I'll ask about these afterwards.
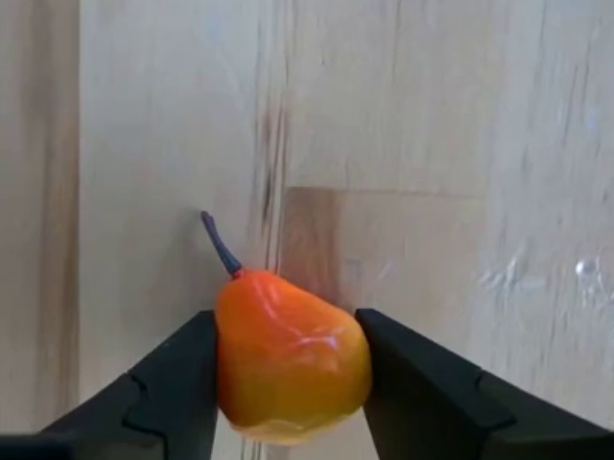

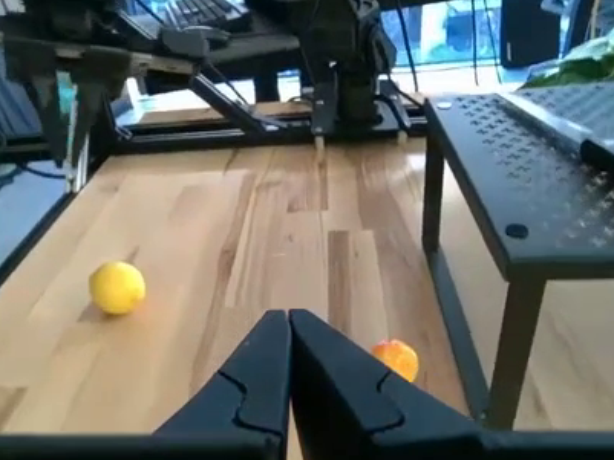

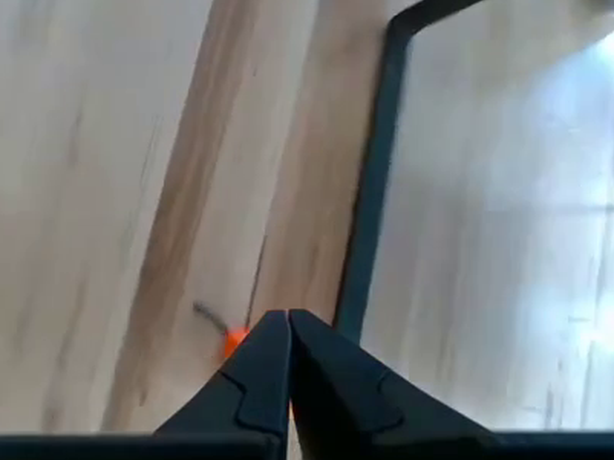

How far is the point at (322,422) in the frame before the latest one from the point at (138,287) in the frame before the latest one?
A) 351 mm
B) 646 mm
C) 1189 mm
A) 351 mm

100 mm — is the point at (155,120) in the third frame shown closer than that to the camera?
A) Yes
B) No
B) No

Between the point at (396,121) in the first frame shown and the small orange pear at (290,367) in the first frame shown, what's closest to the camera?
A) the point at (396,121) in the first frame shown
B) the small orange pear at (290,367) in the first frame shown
B) the small orange pear at (290,367) in the first frame shown

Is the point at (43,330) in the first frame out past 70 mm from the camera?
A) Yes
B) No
A) Yes

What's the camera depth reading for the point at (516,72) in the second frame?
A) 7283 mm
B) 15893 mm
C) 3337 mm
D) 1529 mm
C) 3337 mm

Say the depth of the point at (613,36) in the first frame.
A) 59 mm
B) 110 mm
B) 110 mm

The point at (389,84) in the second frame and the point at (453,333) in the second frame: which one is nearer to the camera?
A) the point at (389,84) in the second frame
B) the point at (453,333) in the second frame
B) the point at (453,333) in the second frame

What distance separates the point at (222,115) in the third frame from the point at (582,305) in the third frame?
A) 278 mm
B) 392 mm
A) 278 mm

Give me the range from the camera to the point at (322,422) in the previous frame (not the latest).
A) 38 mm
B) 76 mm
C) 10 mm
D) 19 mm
B) 76 mm

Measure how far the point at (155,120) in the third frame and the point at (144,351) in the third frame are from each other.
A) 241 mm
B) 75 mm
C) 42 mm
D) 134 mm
B) 75 mm

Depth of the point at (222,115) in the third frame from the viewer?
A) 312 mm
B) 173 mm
B) 173 mm

